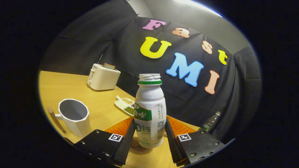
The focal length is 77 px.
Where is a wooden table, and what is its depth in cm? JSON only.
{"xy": [103, 109], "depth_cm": 29.3}
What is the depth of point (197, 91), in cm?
69.5
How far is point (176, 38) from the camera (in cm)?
75.9
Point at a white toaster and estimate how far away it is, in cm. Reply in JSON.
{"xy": [103, 78], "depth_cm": 45.4}
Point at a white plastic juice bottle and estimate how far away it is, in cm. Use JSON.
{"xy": [150, 102], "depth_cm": 10.2}
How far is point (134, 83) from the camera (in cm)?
85.3
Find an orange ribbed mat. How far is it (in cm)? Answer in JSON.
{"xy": [119, 128], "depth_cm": 9.0}
